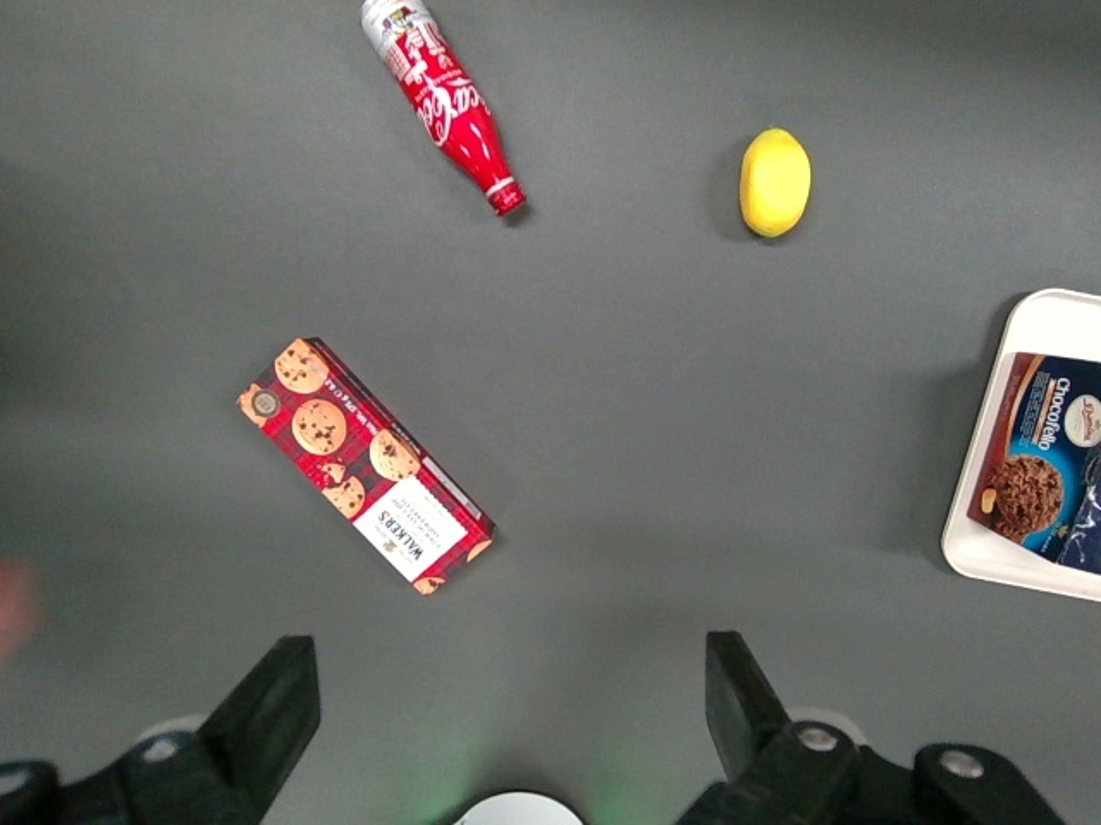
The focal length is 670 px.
What's the cookie box near (384, 482)'s width? Answer: 8.5 cm
What's the lemon's width? Answer: 5.1 cm
What's the length of the vector from the red Coca-Cola bottle near (406, 38) to the cookie box near (384, 482)? Answer: 33.5 cm
real length of the cookie box near (384, 482)? Answer: 22.6 cm
Length of the lemon? Answer: 8.0 cm
